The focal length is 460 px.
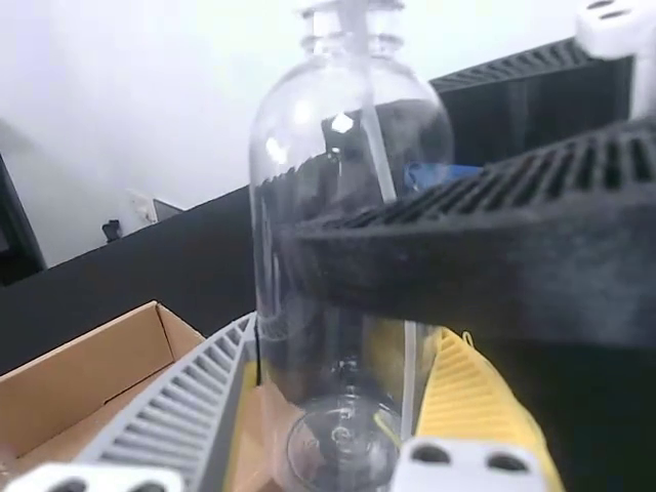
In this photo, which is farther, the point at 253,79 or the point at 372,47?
the point at 253,79

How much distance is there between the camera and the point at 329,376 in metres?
0.110

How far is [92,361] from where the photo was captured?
290 millimetres

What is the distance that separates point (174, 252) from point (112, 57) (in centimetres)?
90.3

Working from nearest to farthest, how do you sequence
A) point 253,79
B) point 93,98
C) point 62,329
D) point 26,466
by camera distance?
point 26,466, point 62,329, point 253,79, point 93,98

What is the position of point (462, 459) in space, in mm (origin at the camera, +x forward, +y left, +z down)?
(73, -23, 34)

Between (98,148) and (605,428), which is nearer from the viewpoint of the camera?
(605,428)

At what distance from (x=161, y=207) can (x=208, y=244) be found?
86.0 cm

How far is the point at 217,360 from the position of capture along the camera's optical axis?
0.106 m

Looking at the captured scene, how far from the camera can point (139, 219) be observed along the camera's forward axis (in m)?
1.481

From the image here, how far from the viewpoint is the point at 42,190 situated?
154.5cm

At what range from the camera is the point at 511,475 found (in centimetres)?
7.1

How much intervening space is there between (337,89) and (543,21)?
20.82 inches

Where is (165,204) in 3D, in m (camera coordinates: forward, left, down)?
(1.332, 0.428, -0.101)

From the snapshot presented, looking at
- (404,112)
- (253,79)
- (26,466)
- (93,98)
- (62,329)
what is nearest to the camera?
(404,112)

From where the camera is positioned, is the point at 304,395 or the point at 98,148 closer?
the point at 304,395

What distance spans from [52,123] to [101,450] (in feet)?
5.366

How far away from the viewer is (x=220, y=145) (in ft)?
3.406

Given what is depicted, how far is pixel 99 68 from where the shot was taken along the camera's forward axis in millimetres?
1278

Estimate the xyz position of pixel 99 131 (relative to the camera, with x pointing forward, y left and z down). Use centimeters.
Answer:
(142.1, 65.5, -32.9)

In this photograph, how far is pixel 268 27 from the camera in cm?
81.9

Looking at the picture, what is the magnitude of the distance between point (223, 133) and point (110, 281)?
0.587 meters

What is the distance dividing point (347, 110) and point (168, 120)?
1.150m
